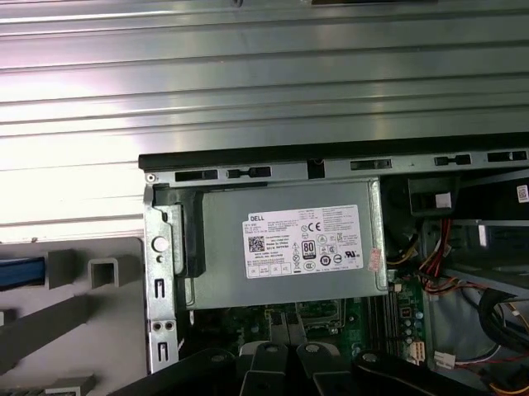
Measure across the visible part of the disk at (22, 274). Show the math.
Actual span ≈ 2.5 cm
Edge pixels: (21, 258), (23, 286)
Span in the image = √((23 − 21)² + (286 − 258)²) = 28 px
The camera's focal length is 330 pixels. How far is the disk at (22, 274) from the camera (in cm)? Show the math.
Depth = focal length × actual span ÷ span in the image = 330 × 2.5 ÷ 28 = 29.5 cm
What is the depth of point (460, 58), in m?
0.389
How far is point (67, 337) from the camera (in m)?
0.354
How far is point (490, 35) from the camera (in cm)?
39.2
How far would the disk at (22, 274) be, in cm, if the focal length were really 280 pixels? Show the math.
Depth = focal length × actual span ÷ span in the image = 280 × 2.5 ÷ 28 = 25.0 cm
